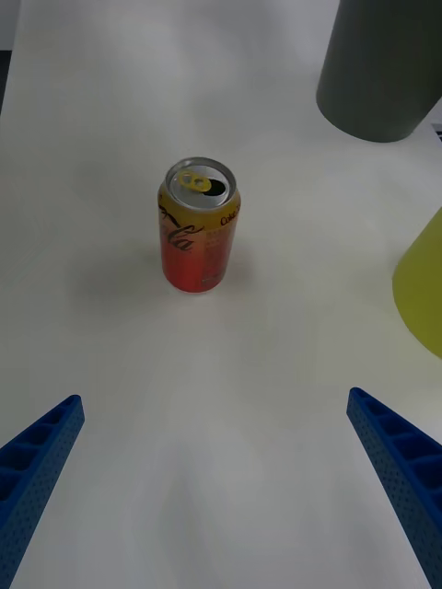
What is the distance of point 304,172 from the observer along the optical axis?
464mm

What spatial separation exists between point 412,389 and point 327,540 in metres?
0.16

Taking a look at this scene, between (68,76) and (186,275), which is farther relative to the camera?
(68,76)

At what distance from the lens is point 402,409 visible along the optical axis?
12.97 inches

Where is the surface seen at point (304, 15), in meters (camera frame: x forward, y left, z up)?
(0.665, -0.162, 0.526)

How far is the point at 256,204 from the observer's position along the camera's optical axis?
1.406 ft

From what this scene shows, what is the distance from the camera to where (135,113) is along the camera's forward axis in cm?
47.8

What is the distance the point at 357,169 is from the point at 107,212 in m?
0.33

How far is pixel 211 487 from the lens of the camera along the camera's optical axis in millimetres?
281

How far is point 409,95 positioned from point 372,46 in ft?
0.25

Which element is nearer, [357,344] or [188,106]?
[357,344]

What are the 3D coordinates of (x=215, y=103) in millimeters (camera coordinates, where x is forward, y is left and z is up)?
(510, 2, 275)

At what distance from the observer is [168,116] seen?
1.587ft

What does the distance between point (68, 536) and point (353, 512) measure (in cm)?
21.6

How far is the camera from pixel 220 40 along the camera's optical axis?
1.938 feet

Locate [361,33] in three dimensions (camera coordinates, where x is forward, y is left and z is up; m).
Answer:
(0.415, -0.167, 0.307)

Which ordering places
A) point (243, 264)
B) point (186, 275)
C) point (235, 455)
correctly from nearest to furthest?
point (235, 455) < point (186, 275) < point (243, 264)

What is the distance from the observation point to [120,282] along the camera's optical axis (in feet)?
1.16

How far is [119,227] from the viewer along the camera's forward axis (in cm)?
38.5

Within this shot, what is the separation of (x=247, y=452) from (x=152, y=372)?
4.11 inches

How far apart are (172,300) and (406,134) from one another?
1.373 feet

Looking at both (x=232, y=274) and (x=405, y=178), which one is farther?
(x=405, y=178)

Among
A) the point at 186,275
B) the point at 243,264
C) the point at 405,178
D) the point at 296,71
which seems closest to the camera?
the point at 186,275
